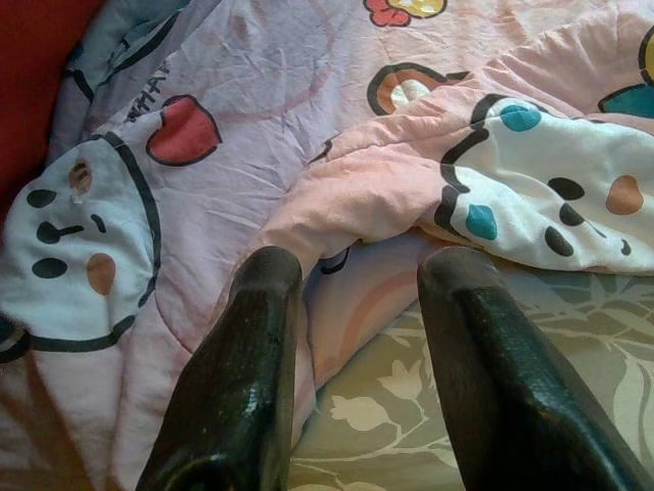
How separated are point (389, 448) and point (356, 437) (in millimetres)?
25

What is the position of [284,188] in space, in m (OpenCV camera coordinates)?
(-0.036, -0.048, 0.362)

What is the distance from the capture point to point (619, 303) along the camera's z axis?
0.321 metres

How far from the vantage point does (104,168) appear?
1.135 ft

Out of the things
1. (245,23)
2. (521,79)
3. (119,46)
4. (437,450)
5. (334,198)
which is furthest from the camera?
(119,46)

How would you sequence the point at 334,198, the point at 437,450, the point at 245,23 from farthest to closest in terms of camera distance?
1. the point at 245,23
2. the point at 437,450
3. the point at 334,198

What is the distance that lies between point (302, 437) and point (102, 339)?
0.171 m

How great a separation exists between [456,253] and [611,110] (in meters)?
0.324

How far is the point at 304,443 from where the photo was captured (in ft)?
0.995

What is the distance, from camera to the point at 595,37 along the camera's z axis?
324 millimetres

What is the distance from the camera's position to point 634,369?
30.4 cm

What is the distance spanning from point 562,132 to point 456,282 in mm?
270

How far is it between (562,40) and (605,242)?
0.173 m

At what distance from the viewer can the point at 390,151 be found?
30.1cm

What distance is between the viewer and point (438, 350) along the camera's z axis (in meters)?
0.086

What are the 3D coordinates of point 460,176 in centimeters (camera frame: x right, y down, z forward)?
(9.6, -4.7, 29.2)

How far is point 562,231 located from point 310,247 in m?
0.179

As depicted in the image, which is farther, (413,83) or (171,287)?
(413,83)

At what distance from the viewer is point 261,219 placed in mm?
351

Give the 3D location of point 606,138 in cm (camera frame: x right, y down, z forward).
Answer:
(19.9, -7.4, 28.7)

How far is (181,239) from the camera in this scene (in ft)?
1.140

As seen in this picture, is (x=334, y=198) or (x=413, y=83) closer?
(x=334, y=198)
